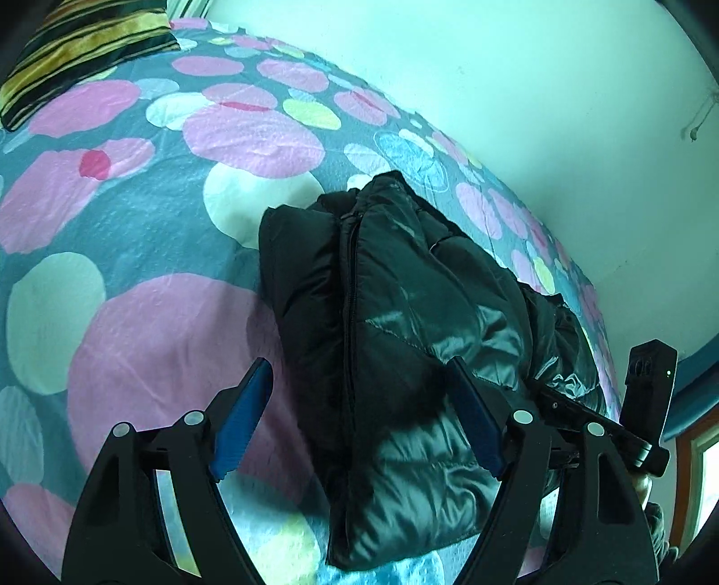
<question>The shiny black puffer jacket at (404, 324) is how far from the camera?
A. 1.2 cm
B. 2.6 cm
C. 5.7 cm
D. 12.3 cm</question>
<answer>D. 12.3 cm</answer>
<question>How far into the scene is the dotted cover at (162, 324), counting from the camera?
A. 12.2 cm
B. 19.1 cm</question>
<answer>A. 12.2 cm</answer>
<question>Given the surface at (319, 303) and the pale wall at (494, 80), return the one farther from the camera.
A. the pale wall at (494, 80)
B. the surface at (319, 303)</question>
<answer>A. the pale wall at (494, 80)</answer>
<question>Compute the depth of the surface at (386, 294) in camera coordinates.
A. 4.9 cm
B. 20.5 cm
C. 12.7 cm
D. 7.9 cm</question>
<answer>C. 12.7 cm</answer>
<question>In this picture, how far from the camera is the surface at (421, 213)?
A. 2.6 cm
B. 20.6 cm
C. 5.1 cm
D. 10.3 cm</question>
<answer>B. 20.6 cm</answer>
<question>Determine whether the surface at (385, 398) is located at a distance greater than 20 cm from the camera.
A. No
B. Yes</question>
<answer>A. No</answer>
